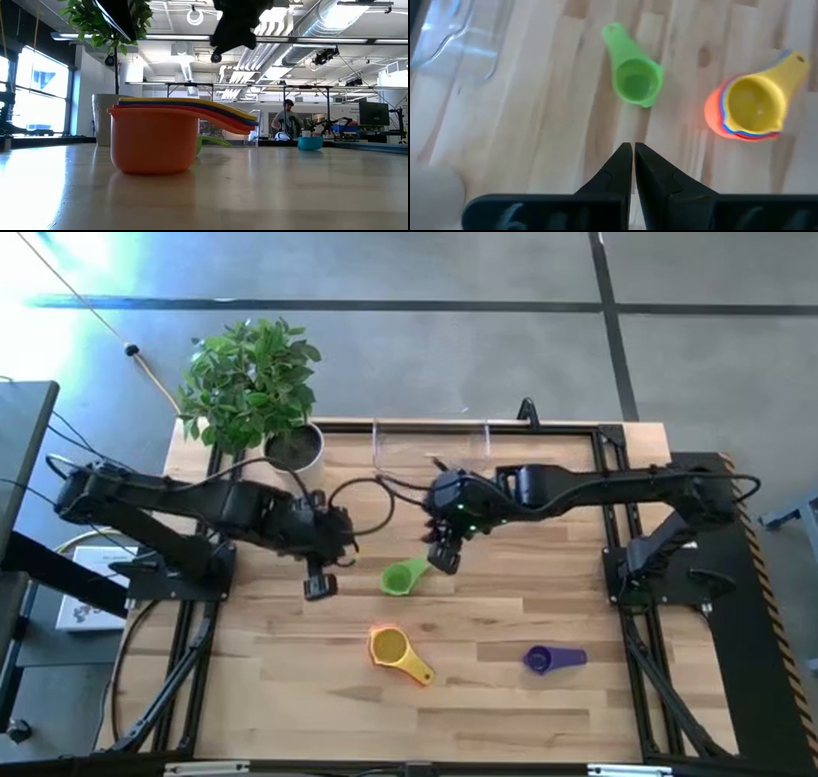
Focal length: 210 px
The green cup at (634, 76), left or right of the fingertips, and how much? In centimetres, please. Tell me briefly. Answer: For the green cup at (634, 76): 1.8 cm right.
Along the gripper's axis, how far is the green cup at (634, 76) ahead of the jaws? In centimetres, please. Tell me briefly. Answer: 21.6 cm more.
